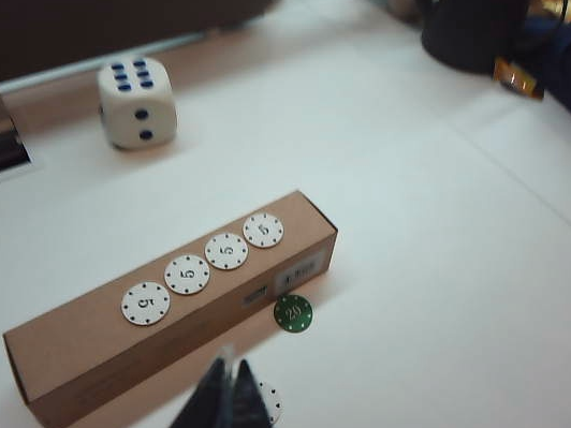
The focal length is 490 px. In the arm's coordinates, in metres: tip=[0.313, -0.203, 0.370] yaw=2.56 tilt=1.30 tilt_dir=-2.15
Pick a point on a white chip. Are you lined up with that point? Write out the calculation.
White chip: pixel (146, 300)
Where the gripper would land if it went straight down: below the picture
Gap right in the picture ≈ -0.094 m
Gap up in the picture ≈ 0.178 m
Picture right, in the arm's axes = (cos(yaw), sin(yaw)) = (cos(2.56), sin(2.56)) = (-0.836, 0.549)
Picture up, in the arm's axes = (-sin(yaw), cos(yaw)) = (-0.549, -0.836)
Move = gap right · picture right + gap up · picture up = -0.094 · (-0.836, 0.549) + 0.178 · (-0.549, -0.836) = (-0.019, -0.200) m
New position = tip + move = (0.313, -0.203) + (-0.019, -0.200) = (0.294, -0.403) m
Distance to move = √((-0.019)² + (-0.200)²) = 0.201 m
Lined up (within 0.02 m)? 0.201 ≥ 0.02, so no
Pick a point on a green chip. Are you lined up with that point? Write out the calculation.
Green chip: pixel (292, 307)
Where the gripper would land if it went straight down: below the picture
Gap right in the picture ≈ 0.032 m
Gap up in the picture ≈ 0.219 m
Picture right, in the arm's axes = (cos(yaw), sin(yaw)) = (cos(2.56), sin(2.56)) = (-0.836, 0.549)
Picture up, in the arm's axes = (-sin(yaw), cos(yaw)) = (-0.549, -0.836)
Move = gap right · picture right + gap up · picture up = 0.032 · (-0.836, 0.549) + 0.219 · (-0.549, -0.836) = (-0.147, -0.166) m
New position = tip + move = (0.313, -0.203) + (-0.147, -0.166) = (0.166, -0.369) m
Distance to move = √((-0.147)² + (-0.166)²) = 0.222 m
Lined up (within 0.02 m)? 0.222 ≥ 0.02, so no
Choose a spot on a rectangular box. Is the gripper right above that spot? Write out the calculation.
Rectangular box: pixel (77, 355)
Where the gripper would land if it went straight down: below the picture
Gap right in the picture ≈ -0.137 m
Gap up in the picture ≈ 0.132 m
Picture right, in the arm's axes = (cos(yaw), sin(yaw)) = (cos(2.56), sin(2.56)) = (-0.836, 0.549)
Picture up, in the arm's axes = (-sin(yaw), cos(yaw)) = (-0.549, -0.836)
Move = gap right · picture right + gap up · picture up = -0.137 · (-0.836, 0.549) + 0.132 · (-0.549, -0.836) = (0.042, -0.186) m
New position = tip + move = (0.313, -0.203) + (0.042, -0.186) = (0.355, -0.389) m
Distance to move = √(0.042² + (-0.186)²) = 0.191 m
Lined up (within 0.02 m)? 0.191 ≥ 0.02, so no
